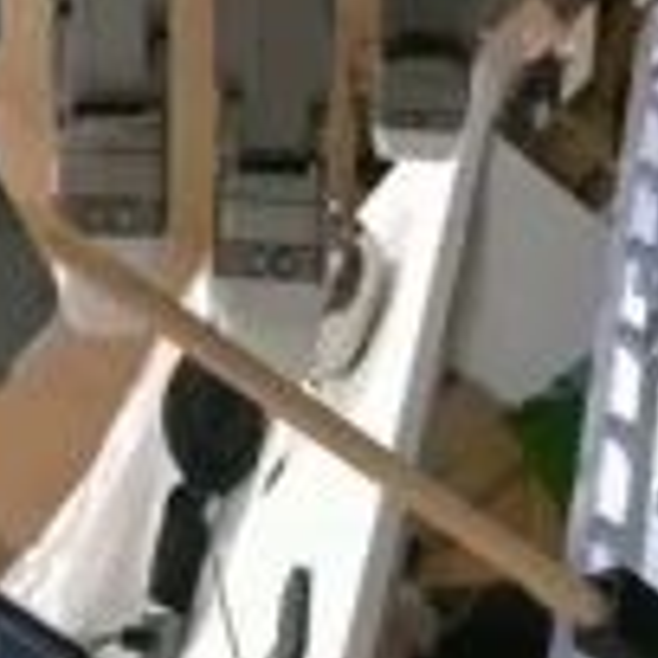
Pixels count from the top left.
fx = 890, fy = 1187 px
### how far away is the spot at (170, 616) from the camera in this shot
882 millimetres.

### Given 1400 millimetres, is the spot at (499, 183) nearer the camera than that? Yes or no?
Yes.

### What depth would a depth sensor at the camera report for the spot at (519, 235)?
711 millimetres.

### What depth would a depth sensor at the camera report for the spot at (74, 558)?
872 millimetres.

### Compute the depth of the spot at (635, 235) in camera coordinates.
301 millimetres.

